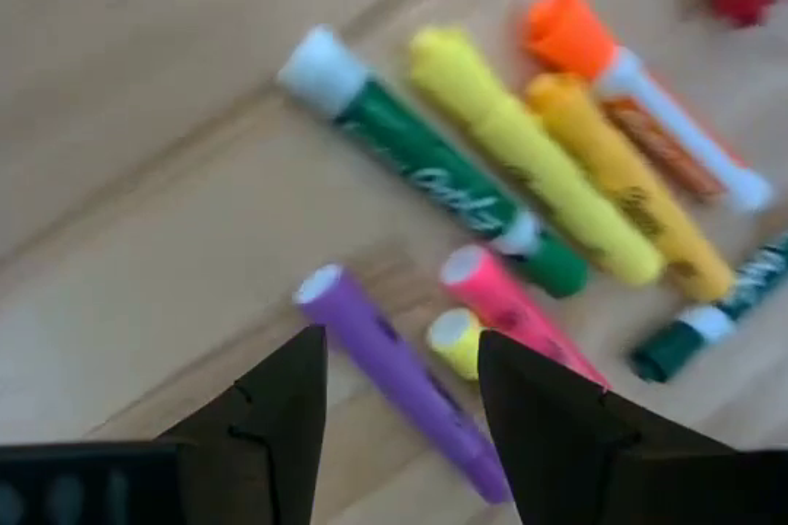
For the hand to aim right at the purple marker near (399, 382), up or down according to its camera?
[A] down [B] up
[A] down
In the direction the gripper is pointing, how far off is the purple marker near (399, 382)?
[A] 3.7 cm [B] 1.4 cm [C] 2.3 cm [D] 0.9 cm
[A] 3.7 cm
